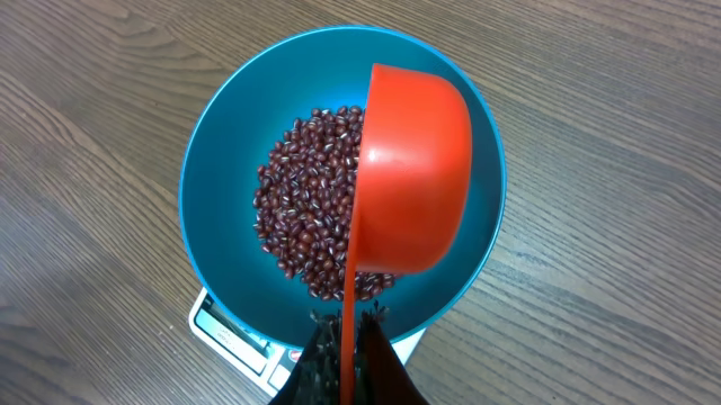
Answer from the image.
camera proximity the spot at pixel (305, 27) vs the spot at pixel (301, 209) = The spot at pixel (301, 209).
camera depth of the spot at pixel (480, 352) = 0.246 m.
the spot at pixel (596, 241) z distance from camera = 0.245 m.
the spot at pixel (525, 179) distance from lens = 0.261 m.
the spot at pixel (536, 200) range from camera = 0.257 m.
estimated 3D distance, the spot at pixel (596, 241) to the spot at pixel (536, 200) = 0.046 m.
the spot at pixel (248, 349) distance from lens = 0.261 m.
